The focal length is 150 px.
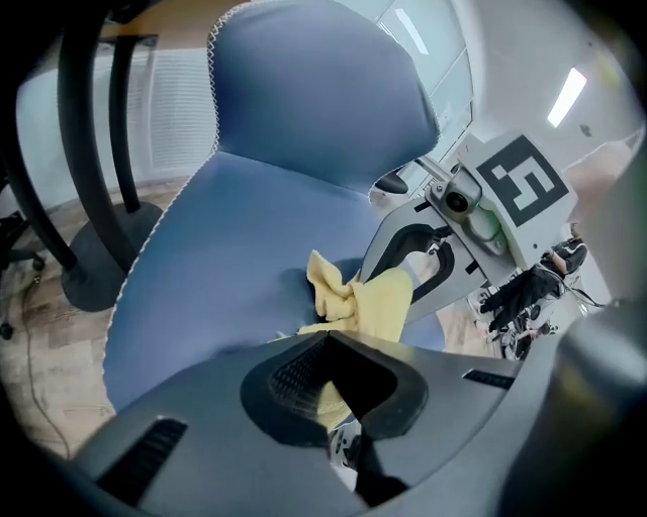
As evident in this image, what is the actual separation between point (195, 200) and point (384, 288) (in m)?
0.221

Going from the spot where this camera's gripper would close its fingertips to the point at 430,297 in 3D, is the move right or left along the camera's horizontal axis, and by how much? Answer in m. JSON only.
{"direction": "right", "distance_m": 0.079}

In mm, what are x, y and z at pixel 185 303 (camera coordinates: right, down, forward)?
(-104, 35, 90)

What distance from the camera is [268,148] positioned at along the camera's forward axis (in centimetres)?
23.7

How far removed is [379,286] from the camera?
0.373ft

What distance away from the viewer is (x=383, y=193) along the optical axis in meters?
2.216

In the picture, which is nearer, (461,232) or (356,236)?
(461,232)

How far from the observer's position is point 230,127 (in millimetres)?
189

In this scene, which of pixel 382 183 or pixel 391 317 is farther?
pixel 382 183

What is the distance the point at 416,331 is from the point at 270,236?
0.222 metres

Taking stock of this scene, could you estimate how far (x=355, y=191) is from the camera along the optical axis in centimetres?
35.8

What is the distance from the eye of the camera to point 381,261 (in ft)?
0.448

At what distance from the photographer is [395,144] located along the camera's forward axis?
0.267m

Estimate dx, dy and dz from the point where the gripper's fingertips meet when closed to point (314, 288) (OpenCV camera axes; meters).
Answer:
(-0.017, -0.022, 0.043)

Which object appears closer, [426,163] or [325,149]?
[325,149]

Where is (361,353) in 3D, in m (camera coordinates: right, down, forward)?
(0.020, 0.051, 0.071)

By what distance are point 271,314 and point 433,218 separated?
16.3 centimetres

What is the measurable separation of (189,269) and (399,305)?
0.567 ft

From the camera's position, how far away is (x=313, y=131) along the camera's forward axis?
0.758 ft

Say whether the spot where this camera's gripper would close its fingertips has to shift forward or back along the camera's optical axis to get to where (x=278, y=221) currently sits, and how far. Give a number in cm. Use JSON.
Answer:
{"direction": "forward", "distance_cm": 7.5}

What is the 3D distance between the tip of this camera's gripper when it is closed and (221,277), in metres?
0.101

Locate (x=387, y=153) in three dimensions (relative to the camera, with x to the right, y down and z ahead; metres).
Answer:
(0.142, -0.229, 0.286)

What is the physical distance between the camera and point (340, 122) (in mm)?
225

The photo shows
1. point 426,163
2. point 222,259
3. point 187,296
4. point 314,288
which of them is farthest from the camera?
point 426,163

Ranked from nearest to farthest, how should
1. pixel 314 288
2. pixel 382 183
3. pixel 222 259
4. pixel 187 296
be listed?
1. pixel 187 296
2. pixel 222 259
3. pixel 314 288
4. pixel 382 183

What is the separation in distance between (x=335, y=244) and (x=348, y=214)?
9.7cm

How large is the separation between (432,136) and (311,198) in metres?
0.305
